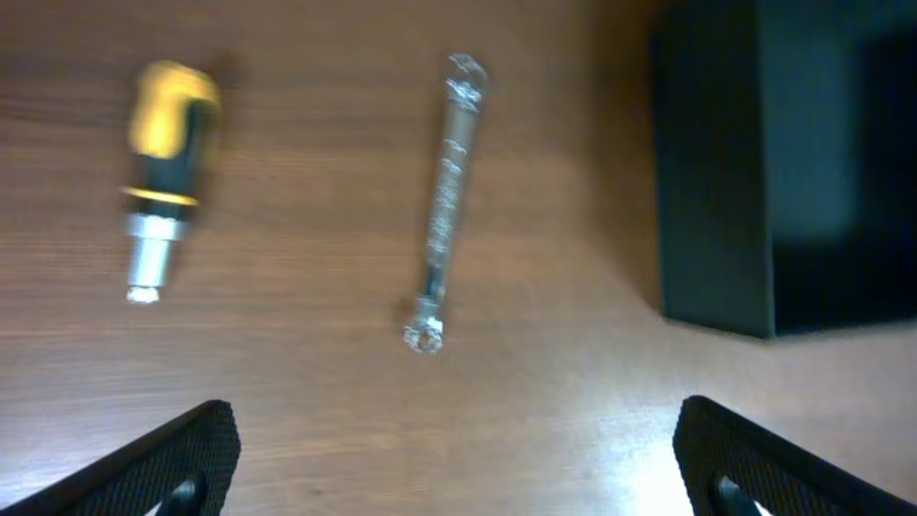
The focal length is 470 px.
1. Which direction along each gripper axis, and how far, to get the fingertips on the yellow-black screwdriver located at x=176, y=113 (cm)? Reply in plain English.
To get to the yellow-black screwdriver located at x=176, y=113: 13.4 centimetres left, 3.8 centimetres up and 15.6 centimetres forward.
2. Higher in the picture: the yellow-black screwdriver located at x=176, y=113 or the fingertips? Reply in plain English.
The yellow-black screwdriver located at x=176, y=113 is higher in the picture.
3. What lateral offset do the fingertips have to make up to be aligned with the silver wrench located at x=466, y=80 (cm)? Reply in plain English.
Approximately 0.4 centimetres right.
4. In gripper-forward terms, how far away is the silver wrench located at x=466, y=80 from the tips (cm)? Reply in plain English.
Around 22.0 centimetres forward.
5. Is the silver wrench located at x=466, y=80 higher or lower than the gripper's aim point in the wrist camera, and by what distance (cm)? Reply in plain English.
Offset is 4.6 centimetres up.
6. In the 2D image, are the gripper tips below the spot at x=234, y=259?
Yes.
